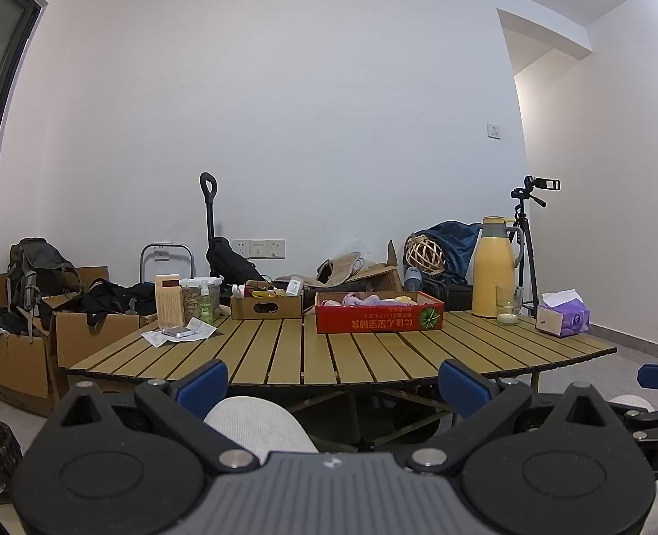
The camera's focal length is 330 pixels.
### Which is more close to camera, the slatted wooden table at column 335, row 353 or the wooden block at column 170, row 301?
The slatted wooden table.

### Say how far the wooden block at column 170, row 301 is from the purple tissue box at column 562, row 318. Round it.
102 centimetres.

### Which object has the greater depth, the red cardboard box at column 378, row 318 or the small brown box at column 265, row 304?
The small brown box.

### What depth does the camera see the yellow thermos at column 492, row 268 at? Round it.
91 centimetres.

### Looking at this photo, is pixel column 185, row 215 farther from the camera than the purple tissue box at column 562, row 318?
Yep.

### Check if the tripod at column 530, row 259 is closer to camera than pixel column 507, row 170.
Yep.

